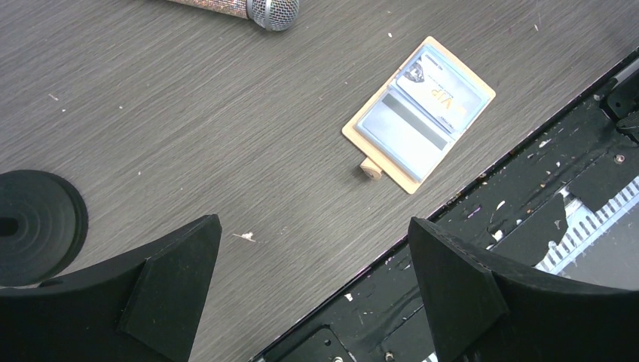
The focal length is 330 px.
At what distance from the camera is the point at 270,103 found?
35.1cm

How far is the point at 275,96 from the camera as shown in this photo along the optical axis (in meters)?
0.352

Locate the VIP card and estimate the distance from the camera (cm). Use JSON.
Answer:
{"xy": [441, 89], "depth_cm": 36.2}

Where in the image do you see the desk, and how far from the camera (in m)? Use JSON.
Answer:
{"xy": [188, 113], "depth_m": 0.341}

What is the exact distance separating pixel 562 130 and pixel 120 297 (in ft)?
1.507

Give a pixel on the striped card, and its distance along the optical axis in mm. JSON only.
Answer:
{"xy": [403, 132], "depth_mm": 352}

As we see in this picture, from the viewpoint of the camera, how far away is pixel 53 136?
1.071 ft

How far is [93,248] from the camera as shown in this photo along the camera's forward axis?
31.6 centimetres

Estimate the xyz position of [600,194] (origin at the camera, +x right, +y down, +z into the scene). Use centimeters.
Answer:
(32.3, 1.5, 37.0)

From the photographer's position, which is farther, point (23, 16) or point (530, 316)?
point (23, 16)

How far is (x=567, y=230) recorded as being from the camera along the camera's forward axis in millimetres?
363

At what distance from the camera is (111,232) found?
32.0 cm

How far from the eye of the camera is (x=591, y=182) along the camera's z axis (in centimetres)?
37.0

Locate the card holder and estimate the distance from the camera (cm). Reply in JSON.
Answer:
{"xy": [380, 157], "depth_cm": 35.1}

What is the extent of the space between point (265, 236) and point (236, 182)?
0.207 ft

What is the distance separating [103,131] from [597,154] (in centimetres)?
55.2

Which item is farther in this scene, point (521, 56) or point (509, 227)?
point (521, 56)

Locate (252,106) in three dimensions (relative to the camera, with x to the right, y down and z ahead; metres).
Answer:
(-0.071, -0.080, 0.349)

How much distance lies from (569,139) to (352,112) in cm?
26.0

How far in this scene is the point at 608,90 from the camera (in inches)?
15.42
